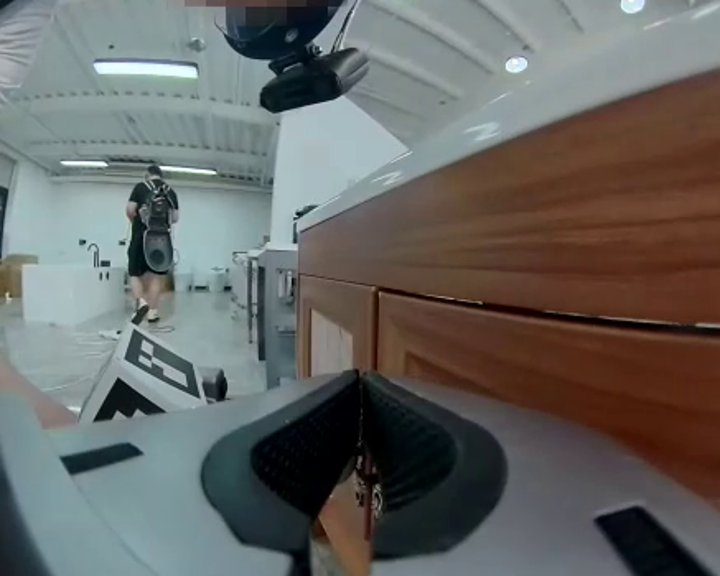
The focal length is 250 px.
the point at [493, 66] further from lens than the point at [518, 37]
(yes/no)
Yes.
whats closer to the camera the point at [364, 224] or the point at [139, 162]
The point at [364, 224].
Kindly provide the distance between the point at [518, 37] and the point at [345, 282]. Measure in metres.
8.13 m.
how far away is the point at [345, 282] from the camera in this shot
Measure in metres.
0.27 m.
